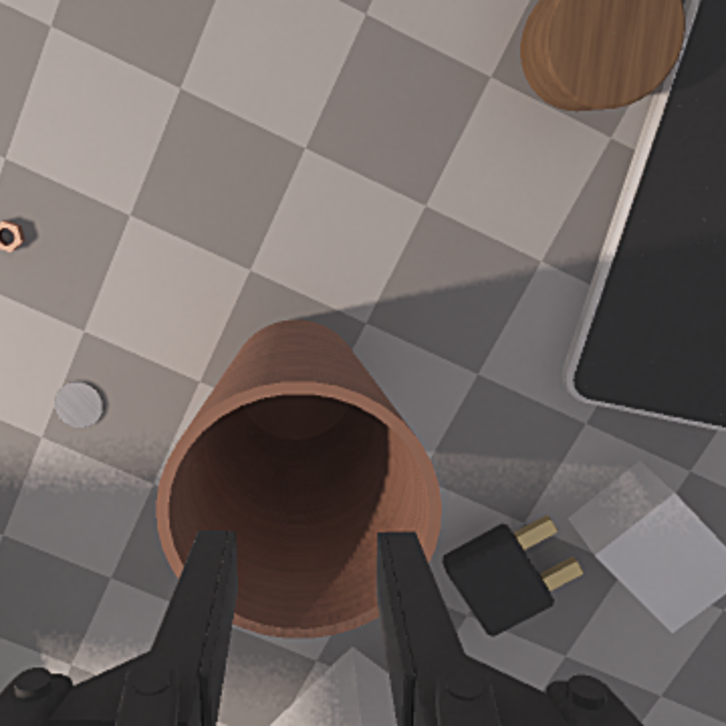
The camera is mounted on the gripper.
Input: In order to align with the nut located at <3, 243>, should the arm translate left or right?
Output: left
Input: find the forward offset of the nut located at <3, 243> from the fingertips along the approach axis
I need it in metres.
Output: about 0.145m
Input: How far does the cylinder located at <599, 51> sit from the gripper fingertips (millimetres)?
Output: about 183mm
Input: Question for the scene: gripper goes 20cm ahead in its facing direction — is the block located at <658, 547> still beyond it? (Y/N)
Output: N
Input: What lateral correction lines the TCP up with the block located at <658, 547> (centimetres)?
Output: 12.8cm to the right
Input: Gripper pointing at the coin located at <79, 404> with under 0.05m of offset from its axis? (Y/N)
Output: N
